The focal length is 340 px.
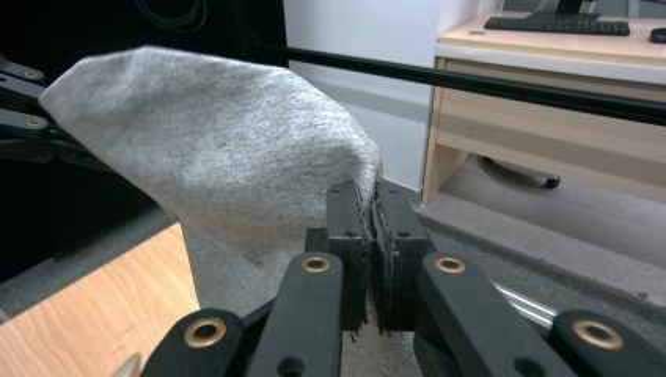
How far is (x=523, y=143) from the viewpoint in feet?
3.92

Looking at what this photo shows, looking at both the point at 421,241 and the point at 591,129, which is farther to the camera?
the point at 591,129

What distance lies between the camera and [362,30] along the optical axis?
1.33 meters

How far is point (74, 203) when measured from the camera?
136.6cm

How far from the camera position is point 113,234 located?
5.046ft

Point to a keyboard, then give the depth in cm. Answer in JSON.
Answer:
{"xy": [556, 25], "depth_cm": 117.0}

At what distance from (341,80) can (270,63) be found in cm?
32.8

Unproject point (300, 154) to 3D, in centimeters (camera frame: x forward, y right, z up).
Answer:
(10.6, -1.0, 1.0)

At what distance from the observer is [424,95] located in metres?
1.31

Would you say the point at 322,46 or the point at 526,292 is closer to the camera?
the point at 526,292

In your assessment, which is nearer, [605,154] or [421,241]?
[421,241]

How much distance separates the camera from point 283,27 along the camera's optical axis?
131.8 centimetres

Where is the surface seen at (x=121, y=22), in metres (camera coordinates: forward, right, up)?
(1.167, -0.726, 0.571)

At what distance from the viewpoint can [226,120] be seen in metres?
0.12

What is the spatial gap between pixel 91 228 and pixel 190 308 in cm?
129.5

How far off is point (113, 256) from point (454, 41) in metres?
1.58

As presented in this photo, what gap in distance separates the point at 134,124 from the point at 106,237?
1687 mm

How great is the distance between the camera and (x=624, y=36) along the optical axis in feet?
3.43
